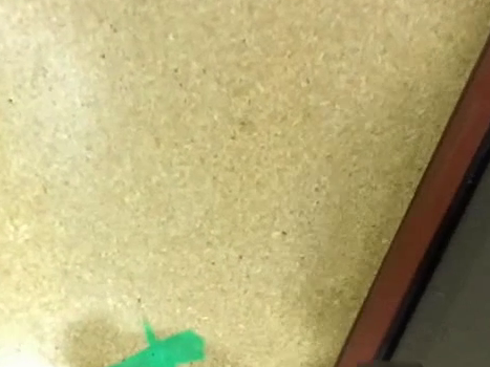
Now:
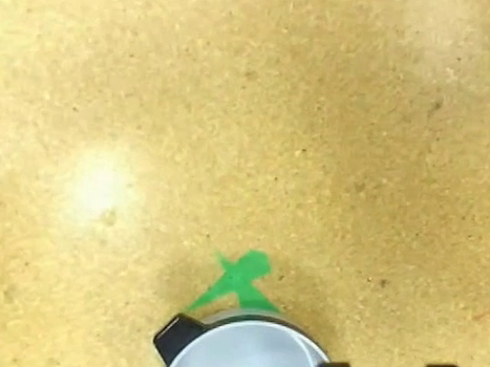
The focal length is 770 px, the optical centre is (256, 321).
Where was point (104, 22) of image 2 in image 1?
[77, 3]
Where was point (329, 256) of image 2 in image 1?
[278, 360]
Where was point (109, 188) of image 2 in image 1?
[31, 210]
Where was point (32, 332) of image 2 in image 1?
out of view
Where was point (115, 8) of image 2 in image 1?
out of view
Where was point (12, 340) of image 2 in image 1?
out of view
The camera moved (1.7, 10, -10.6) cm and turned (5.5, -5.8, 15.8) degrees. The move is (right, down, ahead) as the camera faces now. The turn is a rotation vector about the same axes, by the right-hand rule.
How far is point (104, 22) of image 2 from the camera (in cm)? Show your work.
Same point in image 1: (77, 3)
Lens distortion: small
Corrected for the turn = (77, 3) rotated by (-5.5, 5.8, -15.8) degrees = (96, 138)
Parallax in y = 138 - 22 = 116 px
Pixels from centre = 138 - 321 = -183 px
Depth = (focal length * move down - pixels from centre * move ahead) / parallax = (770 * 10 - (-183) * (-10.6)) / 116 = (7700 - 1939.8) / 116 = 5760.2 / 116 = 49.7 cm
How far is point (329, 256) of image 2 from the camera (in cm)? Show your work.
Same point in image 1: (278, 360)
Lens distortion: small
Corrected for the turn = (278, 360) rotated by (-5.5, 5.8, -15.8) degrees = (376, 416)
Parallax in y = 416 - 256 = 160 px
Pixels from centre = 416 - 321 = 95 px
Depth = (focal length * move down - pixels from centre * move ahead) / parallax = (770 * 10 - 95 * (-10.6)) / 160 = (7700 - (-1007)) / 160 = 8707 / 160 = 54.4 cm
